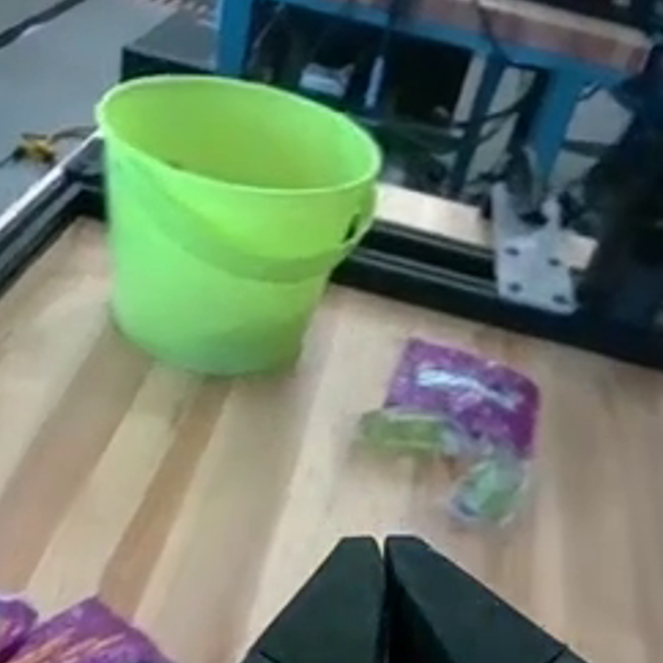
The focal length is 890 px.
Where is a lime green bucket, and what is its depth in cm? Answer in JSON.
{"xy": [206, 313], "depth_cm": 45.1}
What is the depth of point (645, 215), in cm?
53.1
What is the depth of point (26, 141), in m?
2.69
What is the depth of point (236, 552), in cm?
38.4
